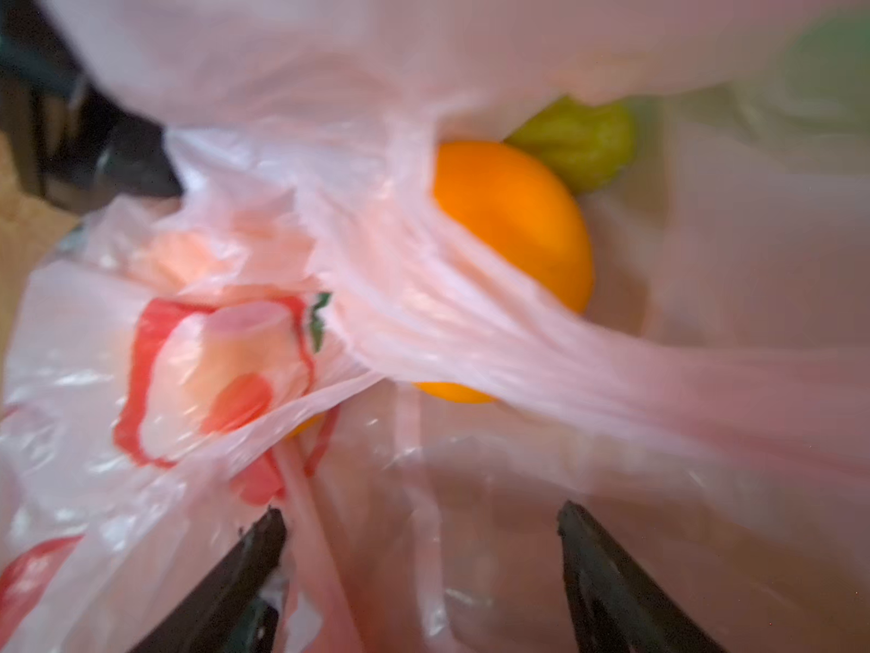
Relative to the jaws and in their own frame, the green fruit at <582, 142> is 2.2 inches right, 3.2 inches up and 3.0 inches forward.
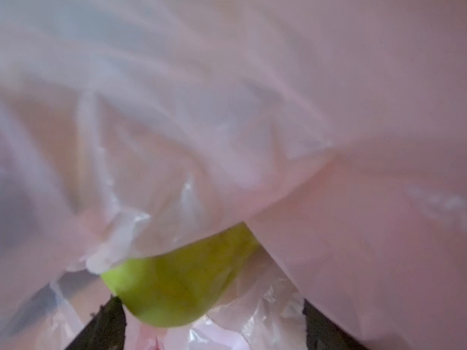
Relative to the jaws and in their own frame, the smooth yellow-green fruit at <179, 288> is 0.5 inches left, 0.3 inches up and 0.1 inches forward.
